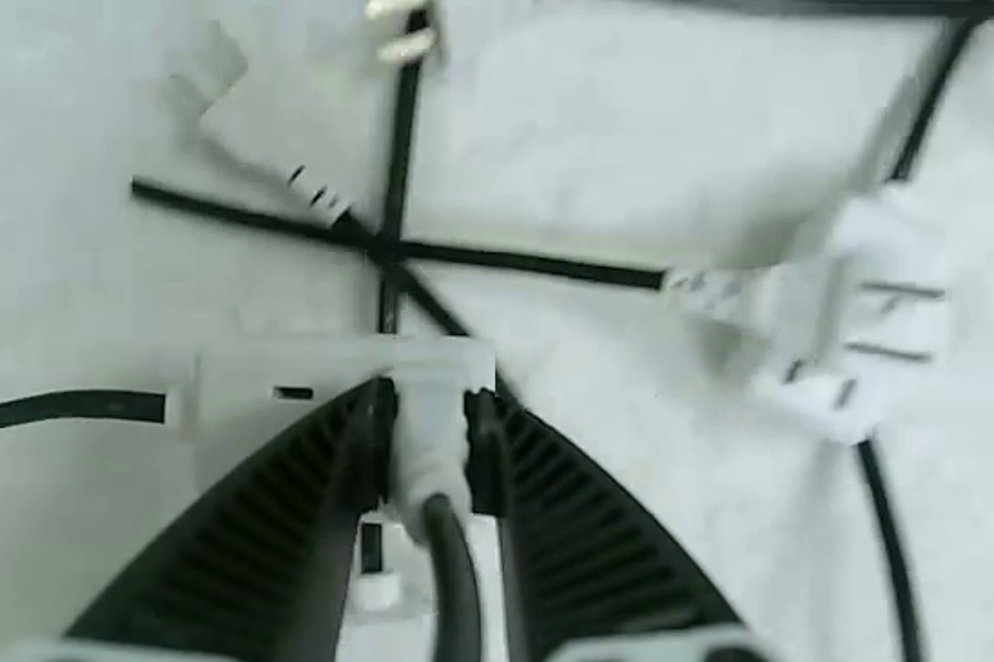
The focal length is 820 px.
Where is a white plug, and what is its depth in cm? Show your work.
Pixel: (844, 323)
Edge pixels: (793, 241), (873, 428)
Apparent size = √((873 - 793)² + (428 - 241)²) = 203 px
Physical size ≈ 4.3 cm
Depth = focal length × physical size / apparent size = 820 × 4.3 / 203 = 17.4 cm
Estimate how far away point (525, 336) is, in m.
0.187
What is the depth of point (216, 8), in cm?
18.9
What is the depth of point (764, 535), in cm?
18.5
